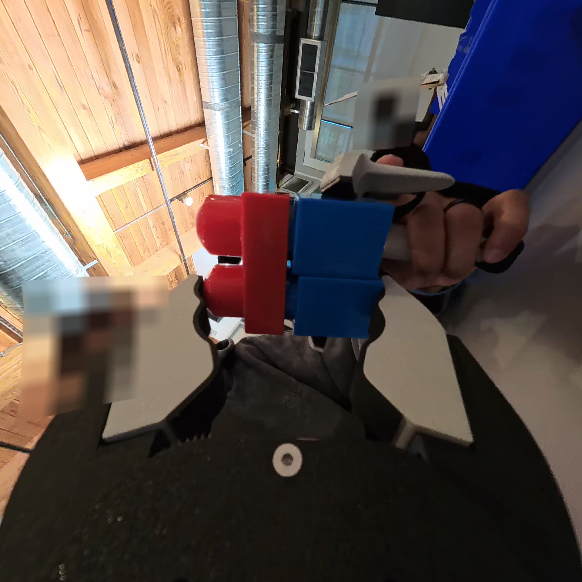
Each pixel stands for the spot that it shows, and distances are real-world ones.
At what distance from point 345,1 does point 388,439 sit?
18.739ft

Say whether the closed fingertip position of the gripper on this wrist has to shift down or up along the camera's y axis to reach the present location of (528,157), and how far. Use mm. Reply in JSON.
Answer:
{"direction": "up", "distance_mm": 115}

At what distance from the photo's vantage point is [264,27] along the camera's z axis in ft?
8.34

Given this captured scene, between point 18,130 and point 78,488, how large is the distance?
7.570 feet

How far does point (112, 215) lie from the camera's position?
2.63 metres

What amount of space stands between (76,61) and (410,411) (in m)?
3.08

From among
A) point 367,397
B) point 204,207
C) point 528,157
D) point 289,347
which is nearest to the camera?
point 367,397

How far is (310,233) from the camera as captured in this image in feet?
0.32

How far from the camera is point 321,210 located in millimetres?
93

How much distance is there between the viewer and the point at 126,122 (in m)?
2.40

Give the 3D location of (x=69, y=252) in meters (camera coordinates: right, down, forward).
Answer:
(-1.493, -0.260, 1.644)

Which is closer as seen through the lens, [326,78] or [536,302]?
[536,302]

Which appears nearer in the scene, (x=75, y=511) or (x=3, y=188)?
(x=75, y=511)

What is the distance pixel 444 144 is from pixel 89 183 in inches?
104.92

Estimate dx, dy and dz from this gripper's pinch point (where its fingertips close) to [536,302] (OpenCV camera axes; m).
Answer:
(0.163, 0.017, 0.018)

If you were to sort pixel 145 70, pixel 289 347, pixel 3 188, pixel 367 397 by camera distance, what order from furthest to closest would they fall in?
pixel 145 70, pixel 3 188, pixel 289 347, pixel 367 397

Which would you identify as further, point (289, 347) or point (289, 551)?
point (289, 347)

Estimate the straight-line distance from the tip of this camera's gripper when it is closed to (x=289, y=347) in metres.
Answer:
0.43

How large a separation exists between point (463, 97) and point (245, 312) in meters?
0.27

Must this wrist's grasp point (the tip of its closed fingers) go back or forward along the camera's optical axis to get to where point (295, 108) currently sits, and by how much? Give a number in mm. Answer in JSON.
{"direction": "forward", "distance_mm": 4233}

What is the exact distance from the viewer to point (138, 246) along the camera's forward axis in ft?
10.11

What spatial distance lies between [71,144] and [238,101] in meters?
1.67

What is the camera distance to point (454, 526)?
0.04 metres

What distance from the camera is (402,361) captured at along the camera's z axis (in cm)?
7.5

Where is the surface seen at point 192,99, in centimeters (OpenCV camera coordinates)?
(-117.5, -228.7, 291.8)

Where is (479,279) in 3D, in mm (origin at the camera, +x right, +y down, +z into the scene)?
(195, -12, 253)

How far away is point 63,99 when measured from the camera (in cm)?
191.4
